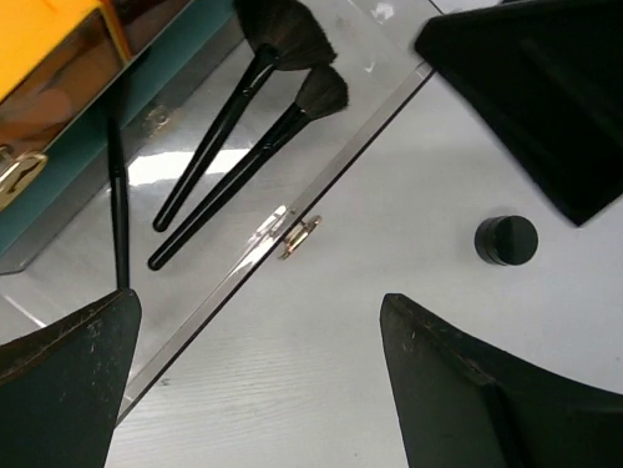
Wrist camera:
**Question:** To crop the thin brush at (x=120, y=206) out of this picture while leaving the rounded brush at (x=257, y=162) in, which edge, right or left, should the crop come from?
**Answer:** left

**Question:** If the wrist camera rolled 180 degrees about its lens axis, on which side of the fan brush at (x=257, y=55) would the thin brush at (x=120, y=206) appear, right or left?
**Answer:** right

